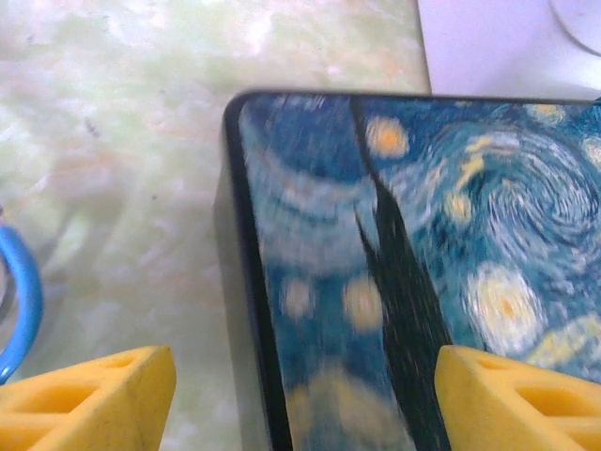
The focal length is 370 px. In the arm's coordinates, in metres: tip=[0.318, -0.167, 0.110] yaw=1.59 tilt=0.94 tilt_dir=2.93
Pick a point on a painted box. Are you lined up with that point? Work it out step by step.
Painted box: pixel (451, 236)
Spot straight below the gripper: (294, 343)
Offset right in the picture ≈ 0.056 m
Offset up in the picture ≈ 0.038 m
Picture right, in the arm's axes = (cos(yaw), sin(yaw)) = (cos(1.59), sin(1.59)) = (-0.019, 1.000)
Picture up, in the arm's axes = (-sin(yaw), cos(yaw)) = (-1.000, -0.019)
Move = offset right * picture right + offset up * picture up = 0.056 * (-0.019, 1.000) + 0.038 * (-1.000, -0.019) = (-0.039, 0.055) m
Goal = tip + move = (0.318, -0.167) + (-0.039, 0.055) = (0.279, -0.112) m
Distance to move = sqrt((-0.039)^2 + 0.055^2) = 0.067 m
Lined up (within 0.02 m)? 0.067 >= 0.02, so no
